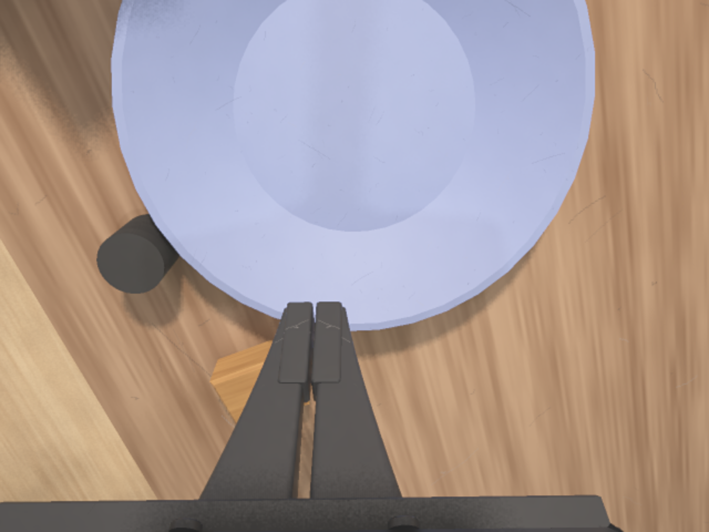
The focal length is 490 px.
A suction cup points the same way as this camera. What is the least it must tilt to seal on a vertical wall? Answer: 67 degrees
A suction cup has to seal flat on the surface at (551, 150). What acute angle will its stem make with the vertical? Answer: 33 degrees
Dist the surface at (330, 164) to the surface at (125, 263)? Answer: 3.2 inches
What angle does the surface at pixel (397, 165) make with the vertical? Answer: 90 degrees
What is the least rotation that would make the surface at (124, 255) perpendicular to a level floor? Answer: 90 degrees
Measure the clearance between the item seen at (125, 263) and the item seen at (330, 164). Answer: 0.2 inches
